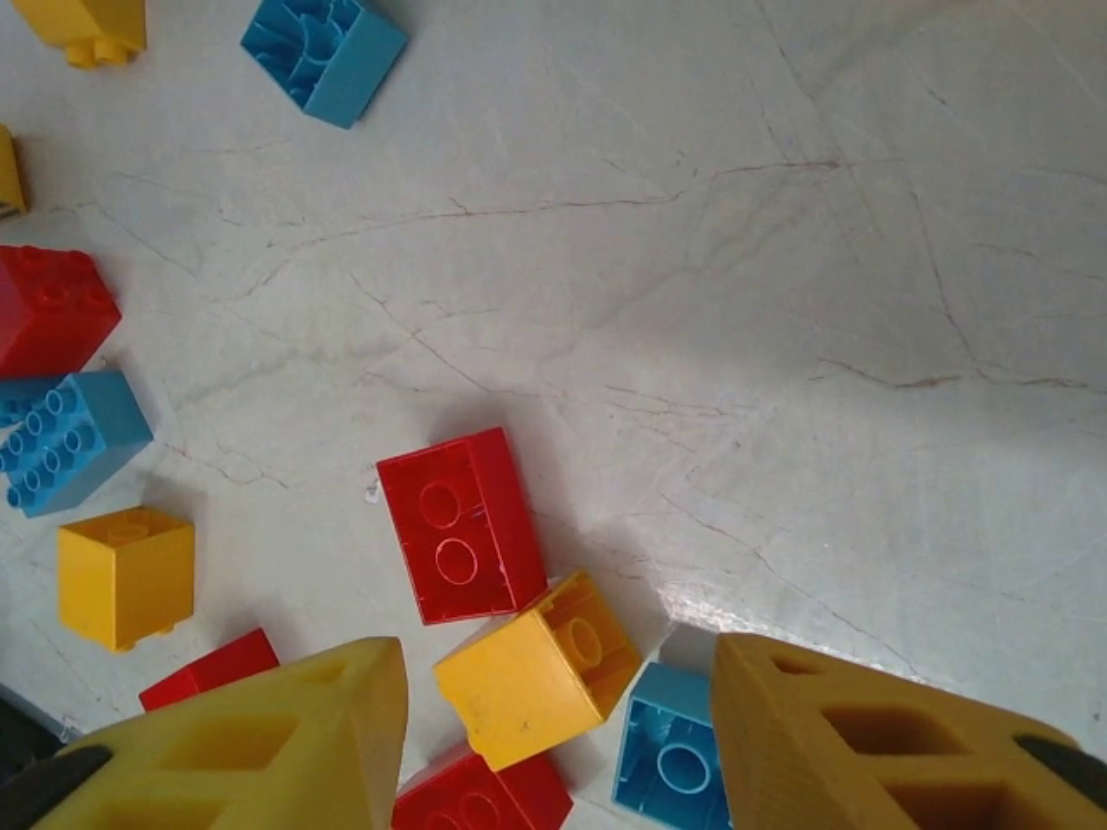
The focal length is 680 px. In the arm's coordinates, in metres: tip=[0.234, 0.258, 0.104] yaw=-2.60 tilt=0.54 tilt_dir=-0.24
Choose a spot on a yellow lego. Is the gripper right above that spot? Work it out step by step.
Yellow lego: pixel (540, 682)
Going straight down, the gripper lands at: (695, 522)
Offset right in the image ~ -0.032 m
Offset up in the image ~ -0.036 m
Image right, in the arm's axes = (cos(yaw), sin(yaw)) = (cos(-2.60), sin(-2.60)) = (-0.857, -0.516)
Image up, in the arm's axes = (-sin(yaw), cos(yaw)) = (0.516, -0.857)
Move = offset right * image right + offset up * image up = -0.032 * (-0.857, -0.516) + (-0.036) * (0.516, -0.857) = (0.009, 0.047) m
New position = tip + move = (0.234, 0.258) + (0.009, 0.047) = (0.243, 0.305) m
Distance to move = sqrt(0.009**2 + 0.047**2) = 0.048 m
Lined up (within 0.02 m)? 0.048 >= 0.02, so no
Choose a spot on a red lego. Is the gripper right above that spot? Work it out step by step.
Red lego: pixel (455, 497)
Going straight down, the gripper lands at: (695, 522)
Offset right in the image ~ -0.060 m
Offset up in the image ~ 0.007 m
Image right, in the arm's axes = (cos(yaw), sin(yaw)) = (cos(-2.60), sin(-2.60)) = (-0.857, -0.516)
Image up, in the arm's axes = (-sin(yaw), cos(yaw)) = (0.516, -0.857)
Move = offset right * image right + offset up * image up = -0.060 * (-0.857, -0.516) + 0.007 * (0.516, -0.857) = (0.055, 0.025) m
New position = tip + move = (0.234, 0.258) + (0.055, 0.025) = (0.289, 0.283) m
Distance to move = sqrt(0.055**2 + 0.025**2) = 0.060 m
Lined up (within 0.02 m)? 0.060 >= 0.02, so no
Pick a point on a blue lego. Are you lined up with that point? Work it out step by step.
Blue lego: pixel (329, 51)
Going straight down, the gripper lands at: (695, 522)
Offset right in the image ~ -0.102 m
Offset up in the image ~ 0.133 m
Image right, in the arm's axes = (cos(yaw), sin(yaw)) = (cos(-2.60), sin(-2.60)) = (-0.857, -0.516)
Image up, in the arm's axes = (-sin(yaw), cos(yaw)) = (0.516, -0.857)
Move = offset right * image right + offset up * image up = -0.102 * (-0.857, -0.516) + 0.133 * (0.516, -0.857) = (0.156, -0.061) m
New position = tip + move = (0.234, 0.258) + (0.156, -0.061) = (0.390, 0.197) m
Distance to move = sqrt(0.156**2 + (-0.061)**2) = 0.168 m
Lined up (within 0.02 m)? 0.168 >= 0.02, so no
